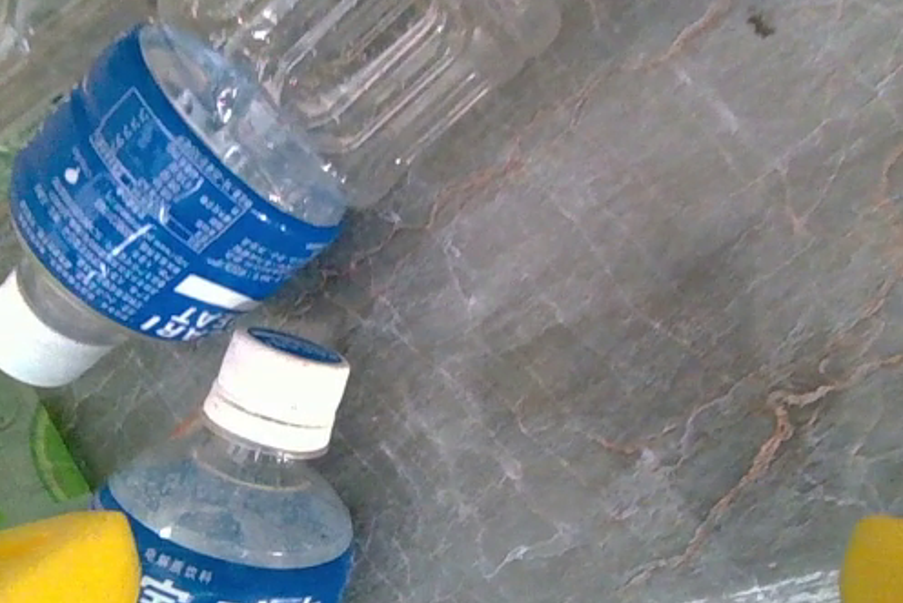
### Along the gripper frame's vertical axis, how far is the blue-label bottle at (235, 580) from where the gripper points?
50 millimeters down

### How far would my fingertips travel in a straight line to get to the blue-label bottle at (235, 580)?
83 millimeters

